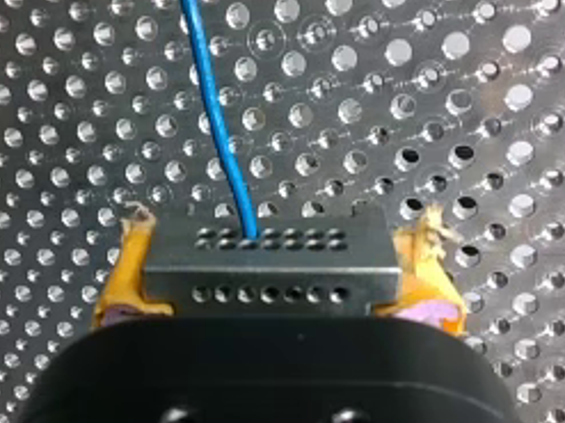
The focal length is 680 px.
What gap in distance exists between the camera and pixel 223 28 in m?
0.264

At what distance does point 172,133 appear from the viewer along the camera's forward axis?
28.9cm

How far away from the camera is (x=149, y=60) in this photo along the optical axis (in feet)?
0.914

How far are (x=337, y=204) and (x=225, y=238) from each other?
0.499ft

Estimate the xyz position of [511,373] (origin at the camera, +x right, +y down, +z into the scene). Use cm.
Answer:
(9.2, 6.6, 28.0)

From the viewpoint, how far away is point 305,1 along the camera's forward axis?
25.1cm

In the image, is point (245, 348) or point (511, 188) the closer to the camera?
point (245, 348)

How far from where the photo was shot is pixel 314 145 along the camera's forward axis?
0.270m

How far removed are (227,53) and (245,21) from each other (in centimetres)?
1.4

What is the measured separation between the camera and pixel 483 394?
0.265 ft

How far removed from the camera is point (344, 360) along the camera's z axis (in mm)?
83

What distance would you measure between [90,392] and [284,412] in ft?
0.074

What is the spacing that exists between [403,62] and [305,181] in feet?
0.201

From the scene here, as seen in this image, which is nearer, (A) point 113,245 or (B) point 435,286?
(B) point 435,286

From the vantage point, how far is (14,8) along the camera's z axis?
0.949 feet

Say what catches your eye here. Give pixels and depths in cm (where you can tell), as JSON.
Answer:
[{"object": "connector", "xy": [266, 261], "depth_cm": 12.0}, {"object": "blue cable", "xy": [213, 97]}]

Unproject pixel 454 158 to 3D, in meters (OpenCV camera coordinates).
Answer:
(0.064, -0.020, 0.255)

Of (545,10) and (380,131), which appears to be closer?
(545,10)
